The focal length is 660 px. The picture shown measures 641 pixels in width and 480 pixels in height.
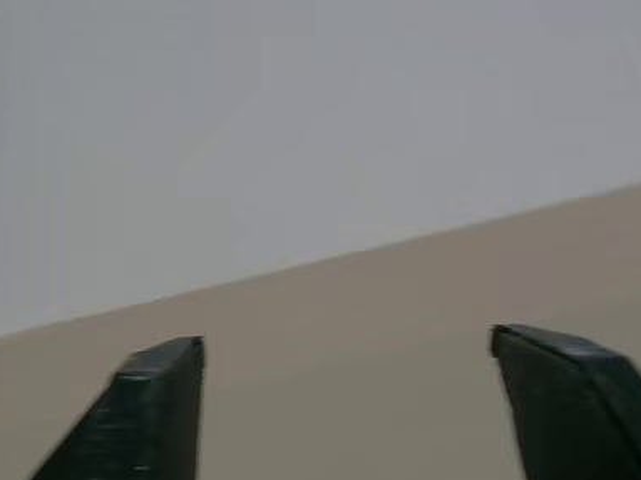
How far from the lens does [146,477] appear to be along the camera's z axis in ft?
0.201

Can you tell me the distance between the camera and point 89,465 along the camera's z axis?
0.205 feet

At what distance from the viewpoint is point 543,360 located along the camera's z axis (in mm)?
87

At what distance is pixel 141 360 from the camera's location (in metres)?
0.082

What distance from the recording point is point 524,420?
9.3 cm

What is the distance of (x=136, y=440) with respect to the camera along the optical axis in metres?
0.065

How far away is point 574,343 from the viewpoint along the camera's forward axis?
8.6 cm

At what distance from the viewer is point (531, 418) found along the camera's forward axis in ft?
0.298
